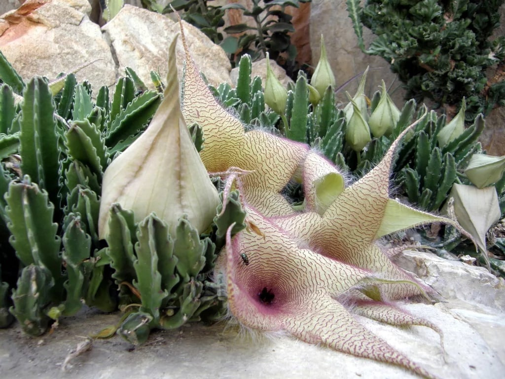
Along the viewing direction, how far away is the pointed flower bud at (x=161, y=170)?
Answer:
48.5 cm
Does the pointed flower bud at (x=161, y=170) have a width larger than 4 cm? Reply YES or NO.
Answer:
YES
